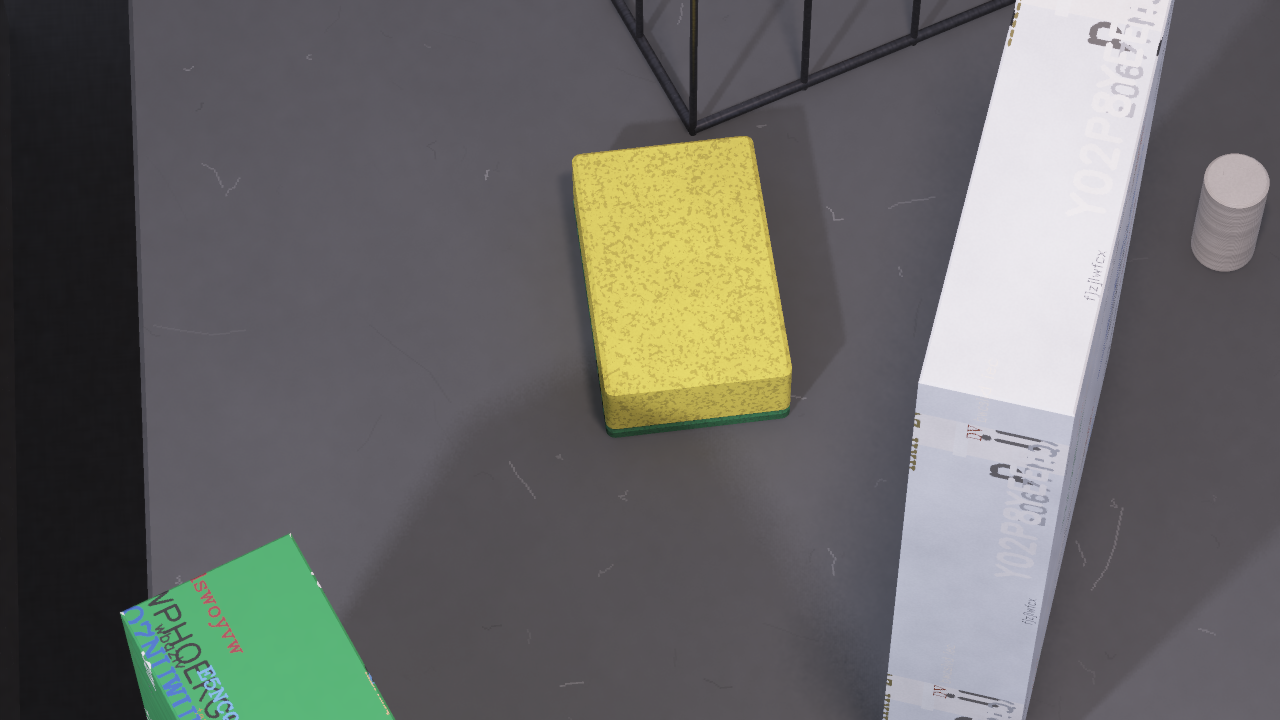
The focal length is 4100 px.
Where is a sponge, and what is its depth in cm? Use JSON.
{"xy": [681, 287], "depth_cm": 162.1}
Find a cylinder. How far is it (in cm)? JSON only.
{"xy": [1229, 212], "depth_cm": 162.7}
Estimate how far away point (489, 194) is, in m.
1.687
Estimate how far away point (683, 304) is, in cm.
161.8
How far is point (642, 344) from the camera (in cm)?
160.8
